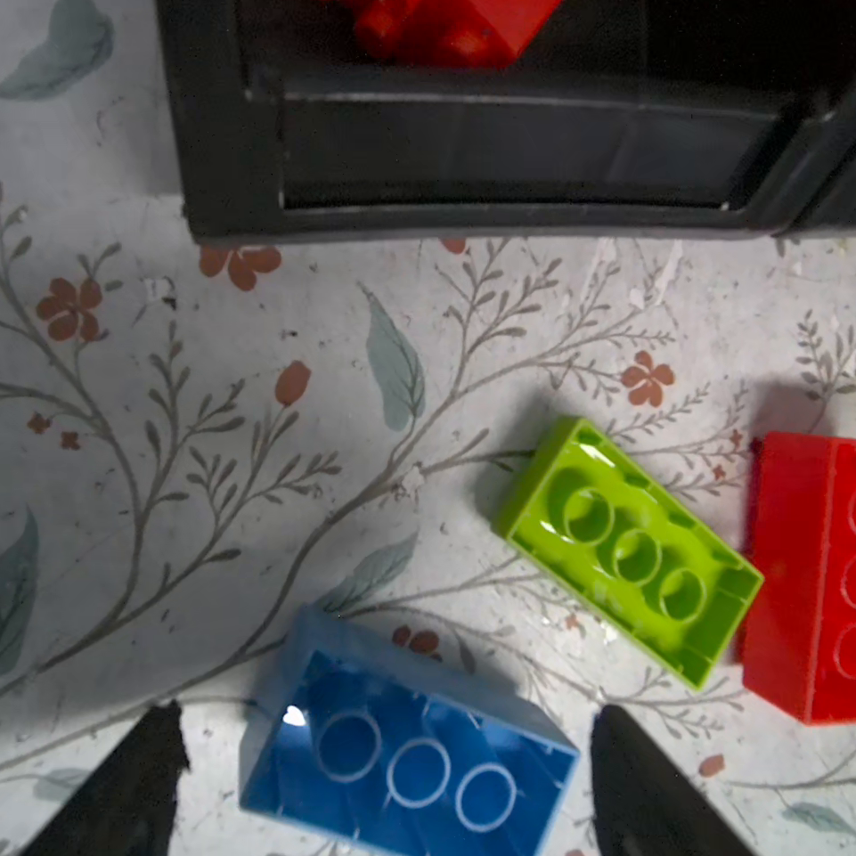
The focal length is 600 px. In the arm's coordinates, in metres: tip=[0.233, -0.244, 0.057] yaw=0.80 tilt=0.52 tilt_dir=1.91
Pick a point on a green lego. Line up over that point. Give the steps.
Green lego: at (591, 520)
Spot straight below the gripper: (351, 674)
Gap right in the picture ≈ 0.060 m
Gap up in the picture ≈ 0.023 m
Picture right, in the arm's axes = (cos(yaw), sin(yaw)) = (cos(0.80), sin(0.80)) = (0.697, 0.717)
Picture up, in the arm's axes = (-sin(yaw), cos(yaw)) = (-0.717, 0.697)
Move = gap right × picture right + gap up × picture up = 0.060 × (0.697, 0.717) + 0.023 × (-0.717, 0.697) = (0.025, 0.059) m
Goal = tip + move = (0.233, -0.244) + (0.025, 0.059) = (0.258, -0.185) m
Length of the move = √(0.025² + 0.059²) = 0.064 m
Already lined up (within 0.02 m)? 0.064 ≥ 0.02, so no
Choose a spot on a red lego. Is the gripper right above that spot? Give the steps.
Red lego: at (841, 494)
Spot straight below the gripper: (351, 674)
Gap right in the picture ≈ 0.118 m
Gap up in the picture ≈ 0.028 m
Picture right, in the arm's axes = (cos(yaw), sin(yaw)) = (cos(0.80), sin(0.80)) = (0.697, 0.717)
Picture up, in the arm's axes = (-sin(yaw), cos(yaw)) = (-0.717, 0.697)
Move = gap right × picture right + gap up × picture up = 0.118 × (0.697, 0.717) + 0.028 × (-0.717, 0.697) = (0.062, 0.104) m
Goal = tip + move = (0.233, -0.244) + (0.062, 0.104) = (0.295, -0.140) m
Length of the move = √(0.062² + 0.104²) = 0.121 m
Lined up (within 0.02 m)? 0.121 ≥ 0.02, so no
